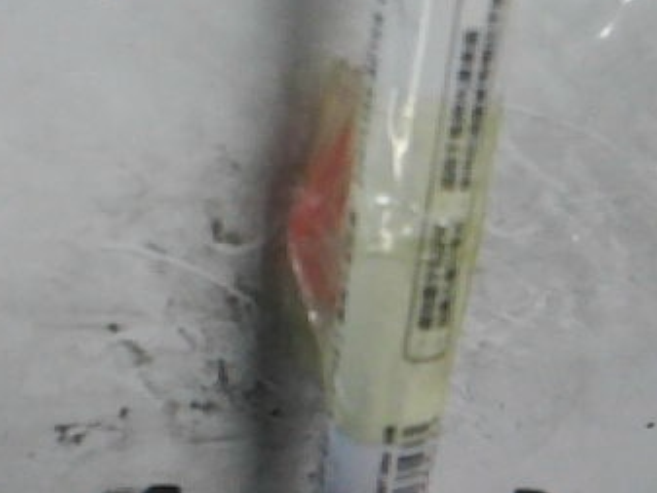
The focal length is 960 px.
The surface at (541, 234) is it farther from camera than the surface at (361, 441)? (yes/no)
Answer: Yes.
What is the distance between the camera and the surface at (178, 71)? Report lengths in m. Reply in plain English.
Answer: Along the camera's viewing axis, the surface at (178, 71) is 0.115 metres out.
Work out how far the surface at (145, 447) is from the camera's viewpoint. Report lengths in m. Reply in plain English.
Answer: The surface at (145, 447) is at a depth of 0.129 metres.
